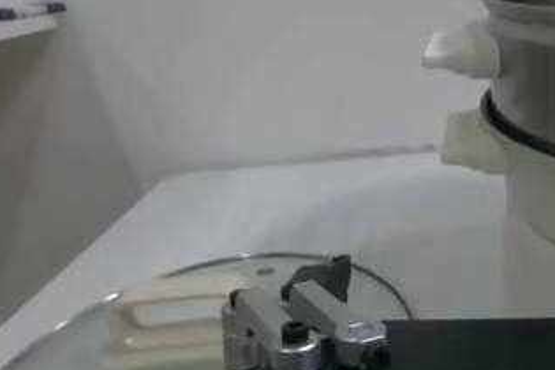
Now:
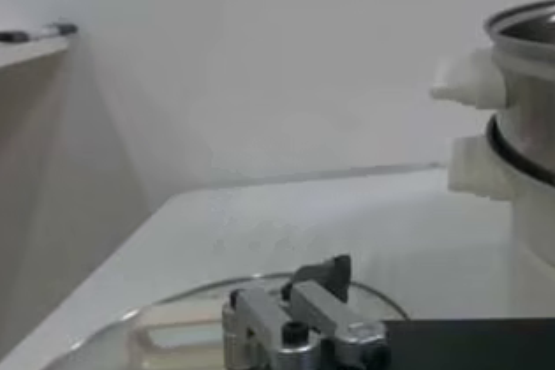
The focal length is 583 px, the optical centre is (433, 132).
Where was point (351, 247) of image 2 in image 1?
[345, 230]
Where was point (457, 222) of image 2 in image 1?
[451, 204]
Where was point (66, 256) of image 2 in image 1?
[56, 239]
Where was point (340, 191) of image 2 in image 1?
[334, 173]
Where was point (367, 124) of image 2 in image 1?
[361, 106]
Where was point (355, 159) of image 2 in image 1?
[349, 142]
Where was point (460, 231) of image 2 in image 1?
[455, 213]
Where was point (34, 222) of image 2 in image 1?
[23, 205]
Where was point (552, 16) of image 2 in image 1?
out of view
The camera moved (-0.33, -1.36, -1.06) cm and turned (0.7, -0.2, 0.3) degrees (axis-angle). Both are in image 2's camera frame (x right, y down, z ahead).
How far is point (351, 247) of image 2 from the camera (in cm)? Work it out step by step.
Match in image 1: (345, 230)
Lens distortion: small
Without the rotation = (345, 230) rotated by (-0.7, 0.2, -0.3) degrees = (347, 238)
Parallax in y = 238 - 247 = -9 px, too small to triangulate
Estimated depth: about 58.8 cm
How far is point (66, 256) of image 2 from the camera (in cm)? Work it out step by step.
Match in image 1: (56, 239)
Lens distortion: small
Without the rotation = (56, 239) rotated by (-0.7, 0.2, -0.3) degrees = (59, 248)
Parallax in y = 248 - 256 = -8 px, too small to triangulate
Estimated depth: about 83.8 cm
